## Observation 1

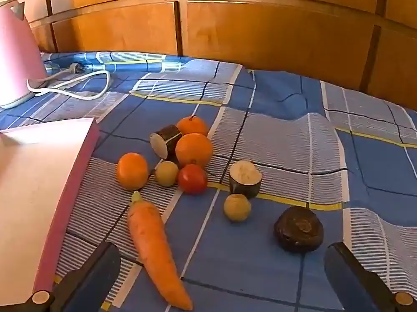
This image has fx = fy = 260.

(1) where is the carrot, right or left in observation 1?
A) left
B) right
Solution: A
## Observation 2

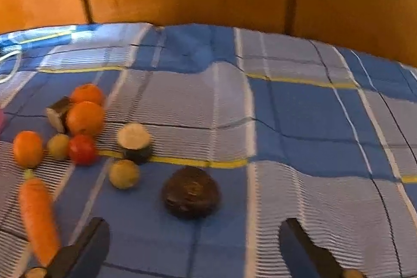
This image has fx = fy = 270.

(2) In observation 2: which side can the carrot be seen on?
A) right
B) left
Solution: B
